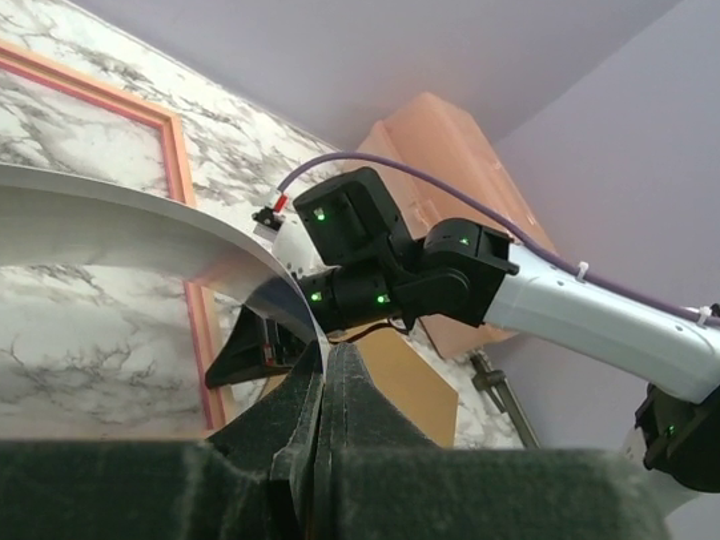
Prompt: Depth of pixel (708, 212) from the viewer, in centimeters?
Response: 84cm.

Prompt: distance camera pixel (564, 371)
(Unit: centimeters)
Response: 93cm.

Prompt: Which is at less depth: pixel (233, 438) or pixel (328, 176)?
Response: Pixel (233, 438).

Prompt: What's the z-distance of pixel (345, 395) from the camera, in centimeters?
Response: 10cm.

